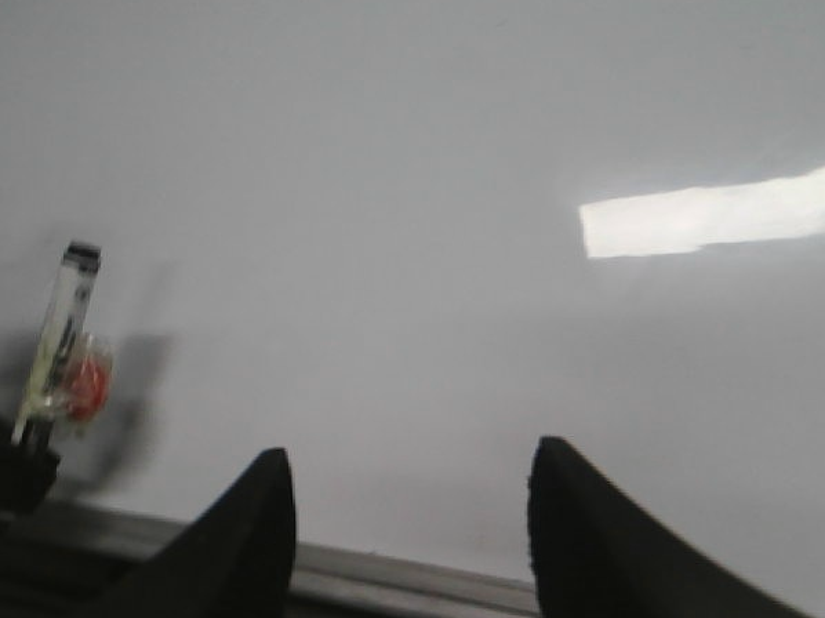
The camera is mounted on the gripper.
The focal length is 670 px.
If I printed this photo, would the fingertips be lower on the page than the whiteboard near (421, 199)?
Yes.

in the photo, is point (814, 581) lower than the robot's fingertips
Yes.

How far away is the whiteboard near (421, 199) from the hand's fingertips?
Around 20.7 centimeters.

